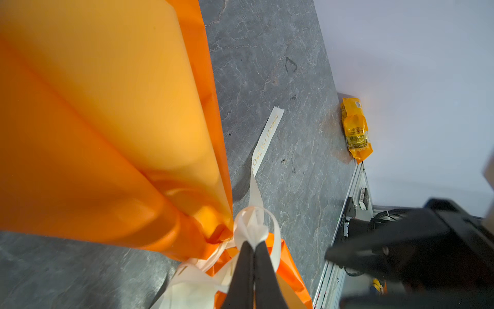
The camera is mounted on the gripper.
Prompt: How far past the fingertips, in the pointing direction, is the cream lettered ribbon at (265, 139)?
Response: 8.1 in.

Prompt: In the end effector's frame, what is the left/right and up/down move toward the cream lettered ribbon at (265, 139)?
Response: Right 1.1 in, then down 1.0 in.

